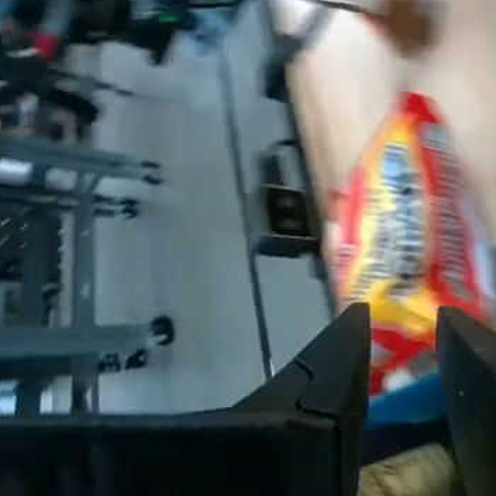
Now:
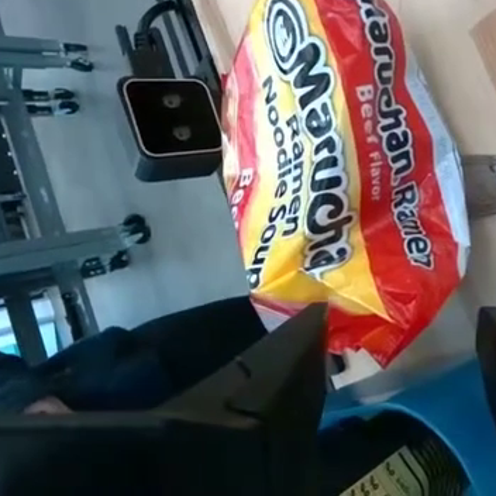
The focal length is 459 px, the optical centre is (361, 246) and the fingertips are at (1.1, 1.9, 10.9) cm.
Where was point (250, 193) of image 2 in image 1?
[352, 257]
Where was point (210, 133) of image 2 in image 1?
[308, 227]
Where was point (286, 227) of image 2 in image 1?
[380, 274]
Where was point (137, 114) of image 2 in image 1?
[268, 207]
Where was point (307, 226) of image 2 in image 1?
[396, 273]
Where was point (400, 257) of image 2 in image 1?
[453, 295]
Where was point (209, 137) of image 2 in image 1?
[307, 230]
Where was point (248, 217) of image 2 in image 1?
[350, 271]
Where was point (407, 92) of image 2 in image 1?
[462, 206]
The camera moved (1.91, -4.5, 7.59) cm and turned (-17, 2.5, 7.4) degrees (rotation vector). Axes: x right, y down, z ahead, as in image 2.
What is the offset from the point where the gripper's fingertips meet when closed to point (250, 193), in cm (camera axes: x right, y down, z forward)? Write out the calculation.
Same point in image 1: (352, 257)
Lens distortion: small
With the camera's turn undone = (352, 257) rotated by (17, -2.5, -7.4) degrees = (324, 120)
Shift in x = 324 - 250 = 74 px
Pixels from centre = 324 - 361 = -37 px
Depth = (focal length * move right - pixels from centre * move ahead) / shift = (459 * 1.91 - (-37) * 7.59) / 74 = (876.69 - (-280.83)) / 74 = 1157.52 / 74 = 15.6 cm
Right of the camera = (x - centre x) * depth / focal length = (250 - 361) * 15.6 / 459 = -3.8 cm
Down from the camera = (y - centre y) * depth / focal length = (193 - 246) * 15.6 / 459 = -1.8 cm
From the fingertips = (right, down, depth) - fingertips = (-3.8, -1.8, 15.6) - (1.1, 1.9, 10.9) = (-4.9, -3.7, 4.7) cm
Between the fingers? no
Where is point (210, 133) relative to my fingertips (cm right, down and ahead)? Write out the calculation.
Same point in image 1: (308, 227)
Lens distortion: small
With the camera's turn undone = (308, 227) rotated by (17, -2.5, -7.4) degrees = (273, 93)
Shift in x = 273 - 210 = 63 px
Pixels from centre = 273 - 361 = -88 px
Depth = (focal length * move right - pixels from centre * move ahead) / shift = (459 * 1.91 - (-88) * 7.59) / 63 = (876.69 - (-667.92)) / 63 = 1544.61 / 63 = 24.5 cm
Right of the camera = (x - centre x) * depth / focal length = (210 - 361) * 24.5 / 459 = -8.1 cm
Down from the camera = (y - centre y) * depth / focal length = (133 - 246) * 24.5 / 459 = -6.0 cm
From the fingertips = (right, down, depth) - fingertips = (-8.1, -6.0, 24.5) - (1.1, 1.9, 10.9) = (-9.2, -7.9, 13.6) cm
Between the fingers? no
